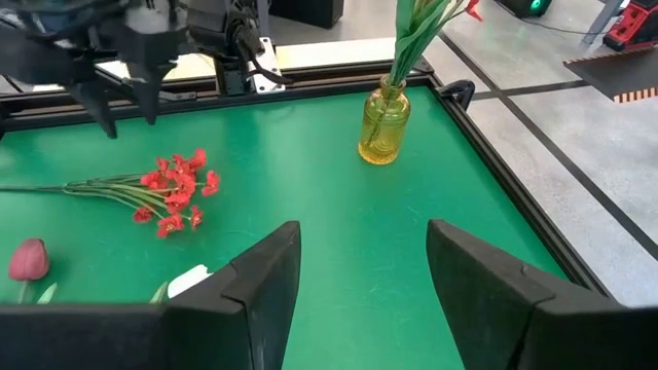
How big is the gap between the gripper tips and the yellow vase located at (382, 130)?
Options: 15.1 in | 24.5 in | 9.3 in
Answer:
15.1 in
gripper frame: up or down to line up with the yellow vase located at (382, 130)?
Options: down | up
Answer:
down
